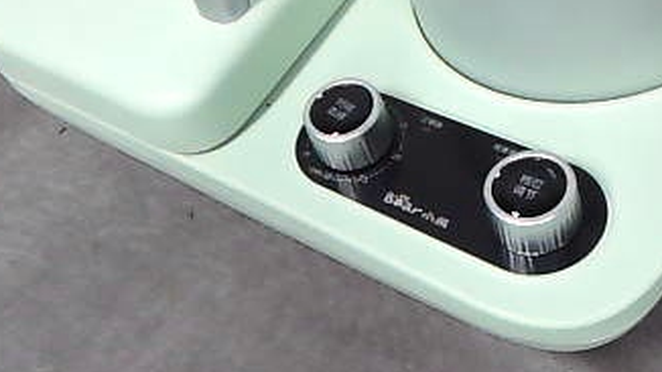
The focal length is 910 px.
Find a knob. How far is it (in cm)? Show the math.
Location: (528, 194)
Edge pixels: (519, 156), (550, 250)
Span in pixels = √((550 − 519)² + (250 − 156)²) = 99 px
Actual span ≈ 3.6 cm
Depth = focal length × actual span ÷ span in pixels = 910 × 3.6 ÷ 99 = 33.1 cm
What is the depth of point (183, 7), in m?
0.40
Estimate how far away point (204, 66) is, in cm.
38.2
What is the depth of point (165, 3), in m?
0.41
